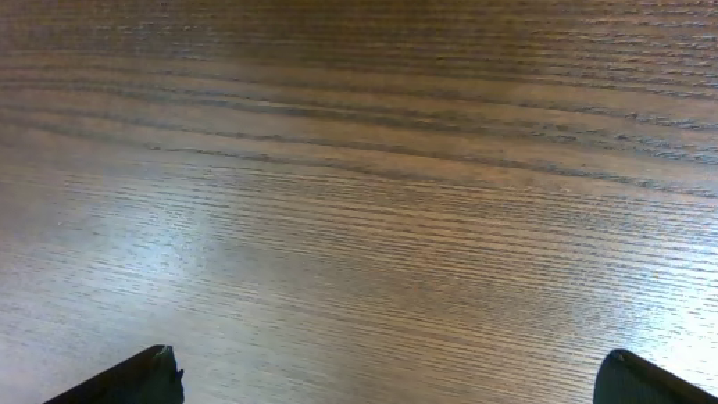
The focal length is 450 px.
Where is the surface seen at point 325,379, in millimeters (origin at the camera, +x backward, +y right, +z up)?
(-216, -16, -85)

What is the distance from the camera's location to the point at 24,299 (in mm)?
282

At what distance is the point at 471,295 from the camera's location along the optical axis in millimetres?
172

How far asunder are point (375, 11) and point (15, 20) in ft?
0.550

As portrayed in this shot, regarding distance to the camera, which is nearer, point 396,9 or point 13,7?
point 396,9

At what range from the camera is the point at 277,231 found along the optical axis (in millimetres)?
195

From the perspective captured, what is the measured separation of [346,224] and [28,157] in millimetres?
174

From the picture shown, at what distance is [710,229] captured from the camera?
134mm

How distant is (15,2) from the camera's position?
0.204 metres

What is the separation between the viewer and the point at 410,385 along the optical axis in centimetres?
19.8

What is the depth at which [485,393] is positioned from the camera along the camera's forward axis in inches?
7.31

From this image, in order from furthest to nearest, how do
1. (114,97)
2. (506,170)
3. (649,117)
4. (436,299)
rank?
(114,97), (436,299), (506,170), (649,117)

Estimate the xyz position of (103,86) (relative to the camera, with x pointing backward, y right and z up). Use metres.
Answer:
(-0.203, -0.111, 0.050)

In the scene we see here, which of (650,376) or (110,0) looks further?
(110,0)

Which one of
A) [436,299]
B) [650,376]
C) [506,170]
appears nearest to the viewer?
[650,376]

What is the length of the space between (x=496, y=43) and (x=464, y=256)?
0.076m

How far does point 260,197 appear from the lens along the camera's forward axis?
7.57 inches

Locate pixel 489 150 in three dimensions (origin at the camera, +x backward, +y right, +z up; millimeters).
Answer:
(-151, 45, 17)

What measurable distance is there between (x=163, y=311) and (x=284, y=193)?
108 mm

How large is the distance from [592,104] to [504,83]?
28 mm

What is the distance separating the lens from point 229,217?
0.663 feet

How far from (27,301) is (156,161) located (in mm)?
154

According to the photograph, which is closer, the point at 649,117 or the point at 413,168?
the point at 649,117
